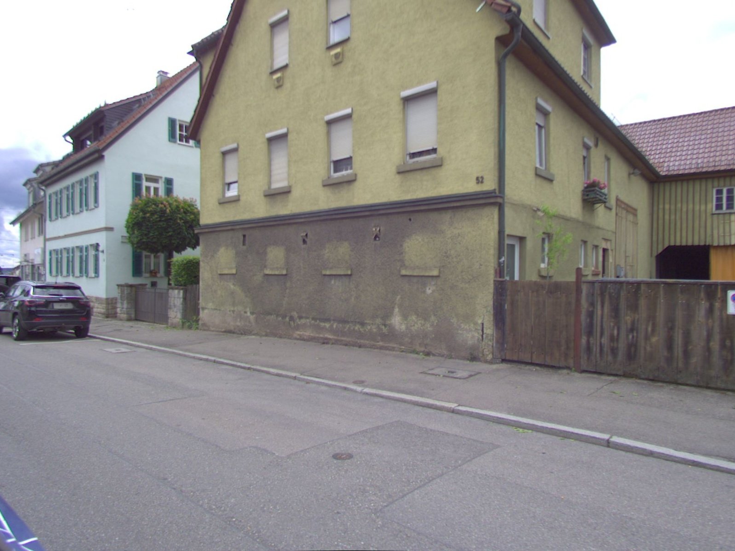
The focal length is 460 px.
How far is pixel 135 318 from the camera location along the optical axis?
17730 millimetres

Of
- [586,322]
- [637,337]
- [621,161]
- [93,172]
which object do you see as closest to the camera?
[637,337]

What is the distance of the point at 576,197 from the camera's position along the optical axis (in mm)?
11719

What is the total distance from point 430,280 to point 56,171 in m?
23.5

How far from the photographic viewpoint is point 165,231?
700 inches

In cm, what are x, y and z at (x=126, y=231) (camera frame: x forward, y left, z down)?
(1949, 1041, -187)

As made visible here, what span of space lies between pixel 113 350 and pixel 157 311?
6.16 m

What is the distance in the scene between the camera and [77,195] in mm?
21890

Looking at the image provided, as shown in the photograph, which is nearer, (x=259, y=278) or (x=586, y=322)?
(x=586, y=322)

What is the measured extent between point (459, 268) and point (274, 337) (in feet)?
18.2

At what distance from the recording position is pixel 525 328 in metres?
7.69

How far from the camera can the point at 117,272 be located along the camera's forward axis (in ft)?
63.2

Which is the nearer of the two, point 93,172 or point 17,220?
point 93,172

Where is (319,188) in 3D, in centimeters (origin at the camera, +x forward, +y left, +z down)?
(1082, 115, -200)

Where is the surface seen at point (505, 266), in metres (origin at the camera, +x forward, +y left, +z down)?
(8.07, -2.40, -0.15)

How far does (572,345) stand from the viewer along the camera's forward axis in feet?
23.7

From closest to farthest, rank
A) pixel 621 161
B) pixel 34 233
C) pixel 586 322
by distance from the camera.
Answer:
1. pixel 586 322
2. pixel 621 161
3. pixel 34 233

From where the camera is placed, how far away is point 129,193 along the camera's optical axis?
64.2 feet

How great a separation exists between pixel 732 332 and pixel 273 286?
9.20m

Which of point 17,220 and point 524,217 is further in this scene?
point 17,220

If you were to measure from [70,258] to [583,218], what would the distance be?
900 inches

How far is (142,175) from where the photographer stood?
65.5 ft

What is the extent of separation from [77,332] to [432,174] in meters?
11.6
